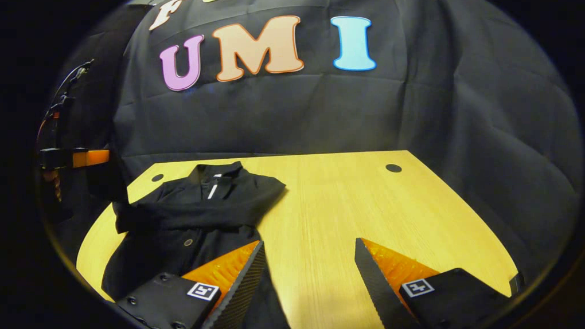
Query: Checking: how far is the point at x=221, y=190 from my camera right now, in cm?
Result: 45.8 centimetres, roughly.
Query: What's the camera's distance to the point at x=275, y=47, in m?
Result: About 0.590 metres from the camera.
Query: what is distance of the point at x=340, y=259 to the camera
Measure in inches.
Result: About 9.9 inches from the camera.
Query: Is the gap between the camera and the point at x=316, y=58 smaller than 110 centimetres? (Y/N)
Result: Y.
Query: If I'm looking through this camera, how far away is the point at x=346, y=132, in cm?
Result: Roughly 70.7 centimetres.
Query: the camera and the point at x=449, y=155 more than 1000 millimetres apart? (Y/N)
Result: N.
